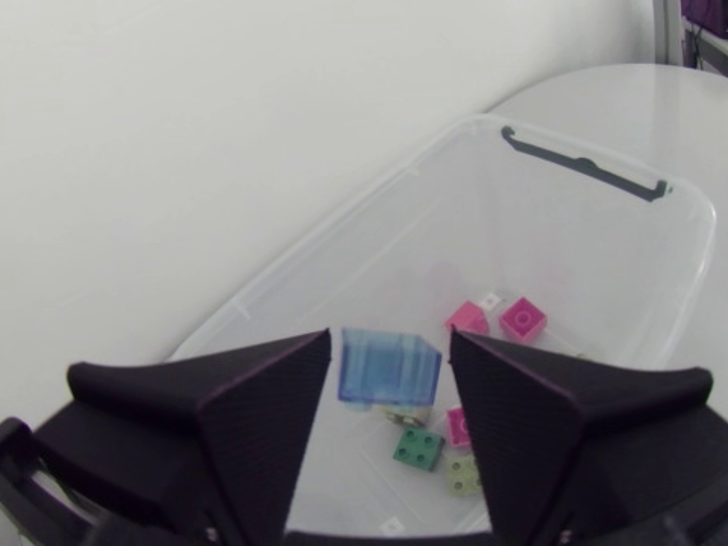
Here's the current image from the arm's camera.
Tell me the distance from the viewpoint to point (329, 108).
42.1 cm.

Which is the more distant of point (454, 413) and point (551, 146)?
Point (454, 413).

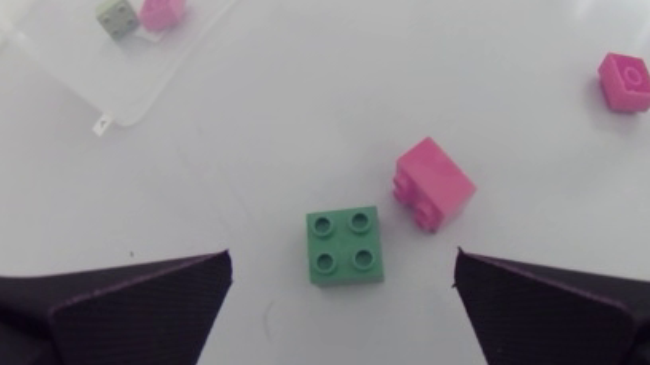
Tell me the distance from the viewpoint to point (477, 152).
17.7 cm.

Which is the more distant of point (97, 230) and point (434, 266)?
Point (97, 230).

